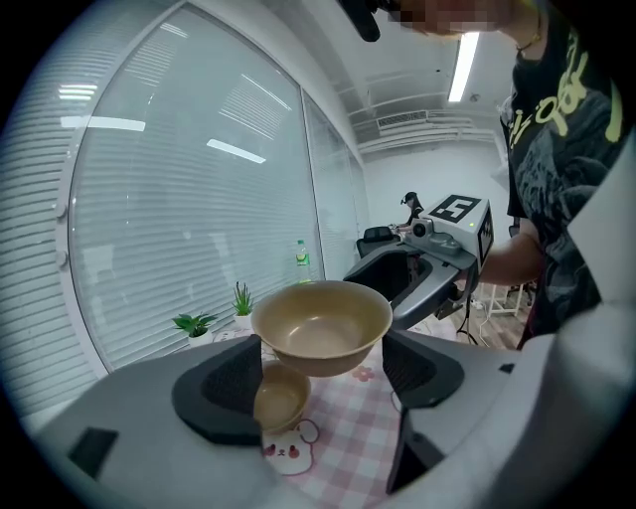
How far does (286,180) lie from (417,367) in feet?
2.850

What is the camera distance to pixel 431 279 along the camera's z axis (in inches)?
4.84

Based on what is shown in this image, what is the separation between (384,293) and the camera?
20.6 cm

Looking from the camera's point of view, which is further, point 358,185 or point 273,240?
point 358,185

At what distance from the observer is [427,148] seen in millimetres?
2239

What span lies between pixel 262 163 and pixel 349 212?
1263 millimetres

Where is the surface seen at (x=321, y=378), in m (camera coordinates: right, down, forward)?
(0.001, 0.212, 0.218)

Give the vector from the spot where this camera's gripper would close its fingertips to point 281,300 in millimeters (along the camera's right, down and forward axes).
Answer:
(-40, -17, 7)

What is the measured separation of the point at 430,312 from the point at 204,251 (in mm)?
553

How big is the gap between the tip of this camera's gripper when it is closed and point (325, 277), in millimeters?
934

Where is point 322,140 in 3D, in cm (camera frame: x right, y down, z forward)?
(1.5, -106.9, 117.3)

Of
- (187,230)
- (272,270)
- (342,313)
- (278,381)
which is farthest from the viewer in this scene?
(272,270)

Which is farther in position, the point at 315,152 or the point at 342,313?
the point at 315,152

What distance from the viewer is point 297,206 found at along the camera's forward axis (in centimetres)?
83.3

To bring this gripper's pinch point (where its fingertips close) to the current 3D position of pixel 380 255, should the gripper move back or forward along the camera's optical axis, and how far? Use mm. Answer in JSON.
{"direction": "forward", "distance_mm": 84}

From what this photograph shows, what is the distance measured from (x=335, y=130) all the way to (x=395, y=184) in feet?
5.638

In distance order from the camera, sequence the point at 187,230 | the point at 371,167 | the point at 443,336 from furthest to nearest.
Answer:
the point at 371,167, the point at 187,230, the point at 443,336

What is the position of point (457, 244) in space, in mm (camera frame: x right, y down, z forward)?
(150, -14, 130)

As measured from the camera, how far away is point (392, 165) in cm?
262.3

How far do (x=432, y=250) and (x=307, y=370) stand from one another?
181 mm

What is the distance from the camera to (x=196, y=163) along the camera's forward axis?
13.86 inches

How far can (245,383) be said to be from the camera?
0.061 m

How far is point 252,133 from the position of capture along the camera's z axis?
535mm

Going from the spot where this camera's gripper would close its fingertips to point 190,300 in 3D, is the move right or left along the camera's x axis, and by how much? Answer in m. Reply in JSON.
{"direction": "left", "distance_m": 0.390}

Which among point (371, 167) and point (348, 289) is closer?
point (348, 289)

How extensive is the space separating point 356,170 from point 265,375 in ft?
8.963

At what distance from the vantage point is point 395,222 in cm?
275.3
